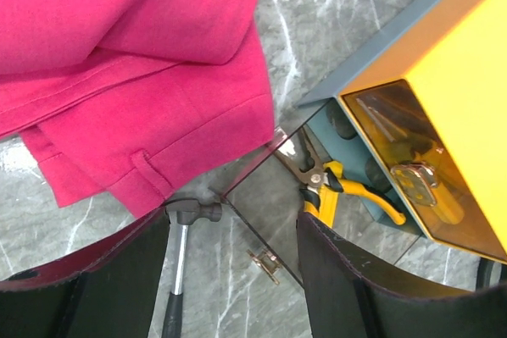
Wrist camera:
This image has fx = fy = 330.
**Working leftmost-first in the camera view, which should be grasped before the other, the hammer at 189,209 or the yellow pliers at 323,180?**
the hammer

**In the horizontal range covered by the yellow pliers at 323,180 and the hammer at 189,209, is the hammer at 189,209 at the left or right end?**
left

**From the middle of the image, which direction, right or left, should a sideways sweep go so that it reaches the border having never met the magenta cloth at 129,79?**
right

